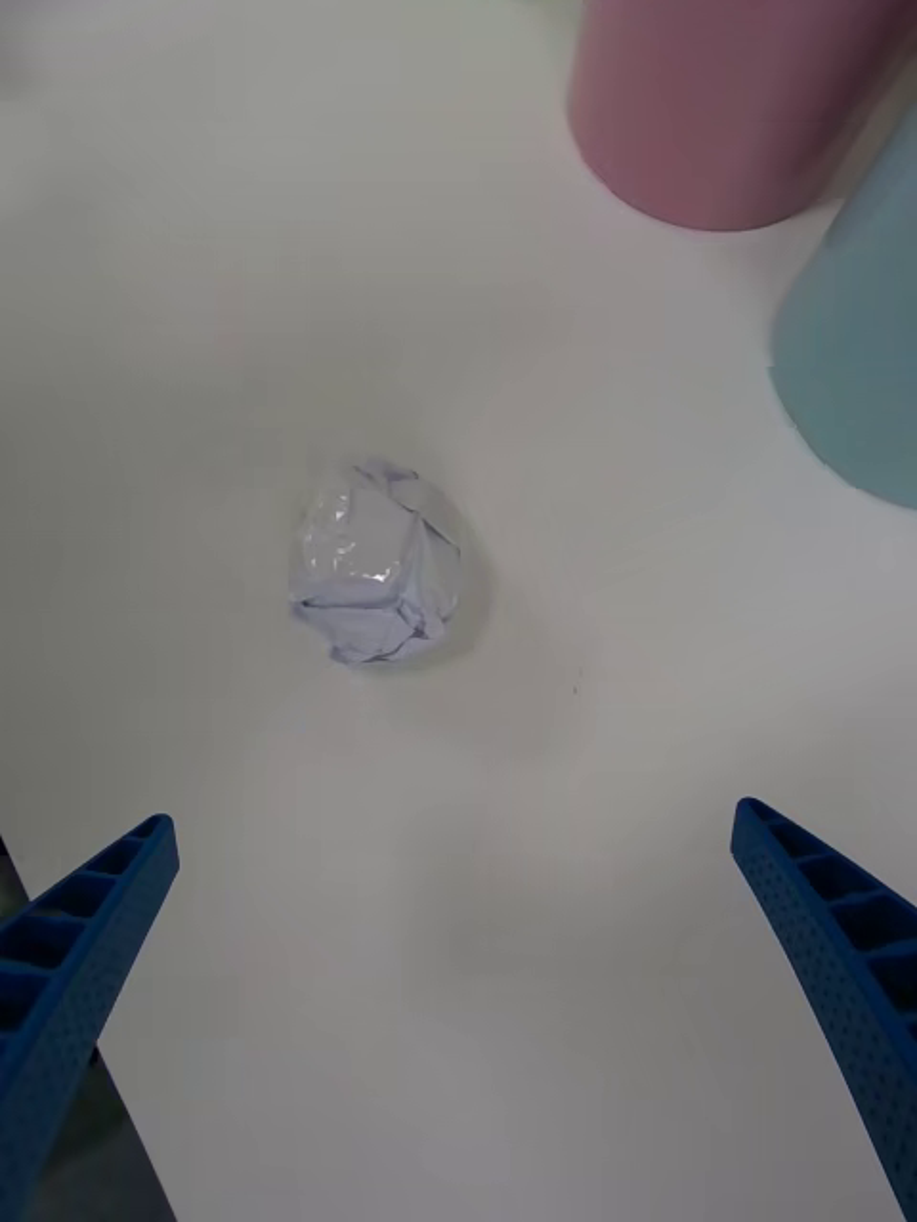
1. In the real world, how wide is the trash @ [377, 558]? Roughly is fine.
roughly 0.06 metres
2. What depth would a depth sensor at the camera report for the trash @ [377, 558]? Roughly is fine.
0.27 metres from the camera.
